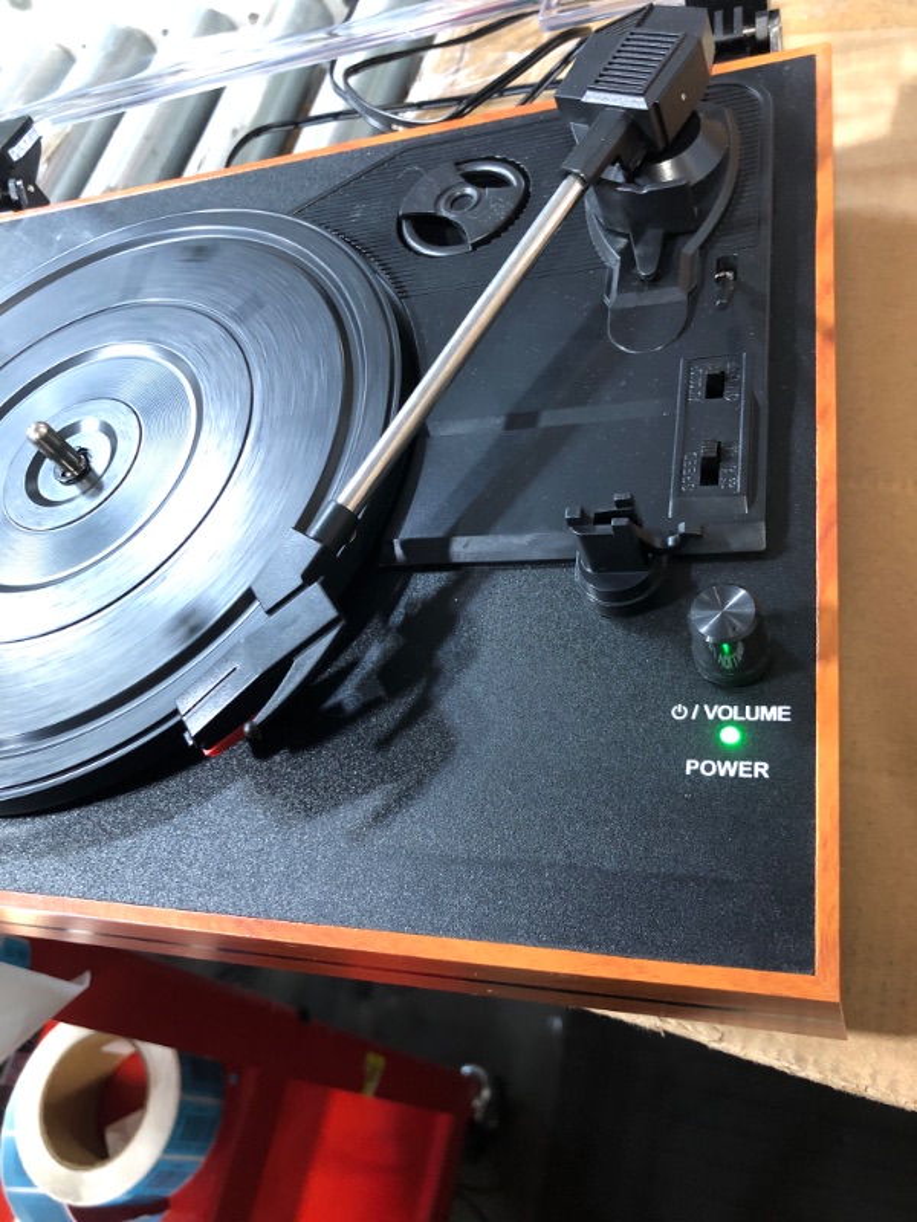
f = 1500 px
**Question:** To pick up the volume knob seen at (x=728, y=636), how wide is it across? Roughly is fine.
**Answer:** Approx. 2cm.

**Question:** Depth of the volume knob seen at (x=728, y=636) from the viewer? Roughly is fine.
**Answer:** Approx. 37cm.

